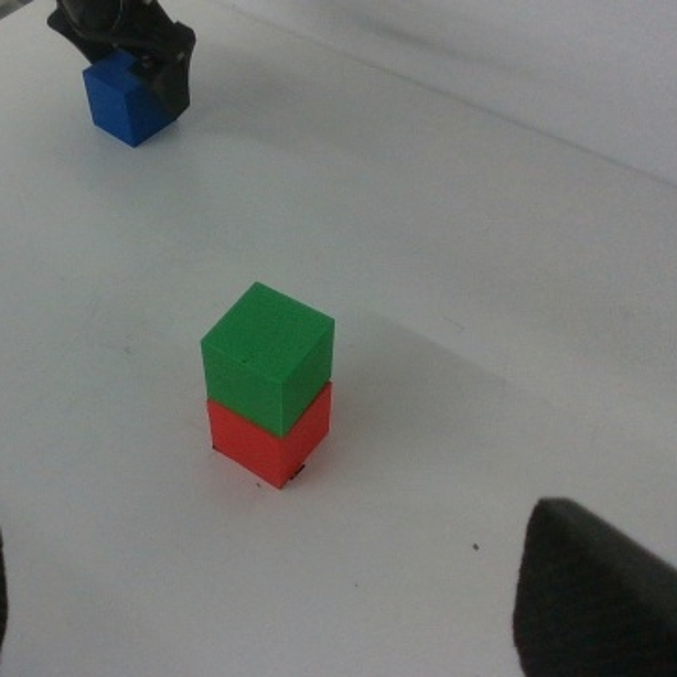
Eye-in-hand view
Could you tell me the width of the small matte green cube located at (266, 346)? Round it. Tell me briefly. 3 inches, roughly.
How far is the small matte green cube located at (266, 346) from me, looking through this camera? Round it. Tell me briefly. Roughly 17 inches.
